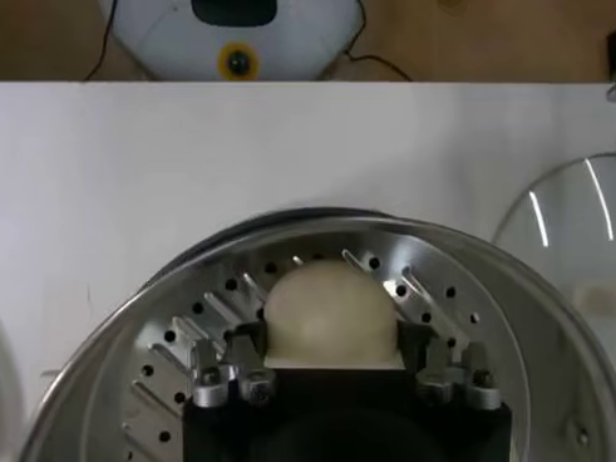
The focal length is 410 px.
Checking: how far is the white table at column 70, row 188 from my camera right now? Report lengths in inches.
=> 14.0 in
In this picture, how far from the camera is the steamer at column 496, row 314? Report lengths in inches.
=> 10.2 in
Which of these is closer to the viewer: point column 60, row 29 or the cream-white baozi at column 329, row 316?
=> The cream-white baozi at column 329, row 316
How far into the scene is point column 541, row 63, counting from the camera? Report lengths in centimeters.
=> 118.1 cm
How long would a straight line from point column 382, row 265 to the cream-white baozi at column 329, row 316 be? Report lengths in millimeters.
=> 55 mm
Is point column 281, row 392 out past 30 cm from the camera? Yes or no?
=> No
